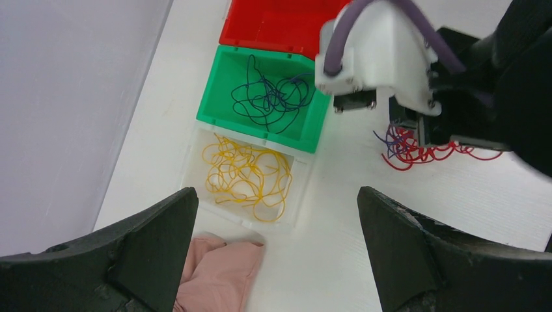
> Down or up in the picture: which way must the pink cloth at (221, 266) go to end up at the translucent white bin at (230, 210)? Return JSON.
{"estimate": "up"}
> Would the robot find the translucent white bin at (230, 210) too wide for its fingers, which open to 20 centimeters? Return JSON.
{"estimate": false}
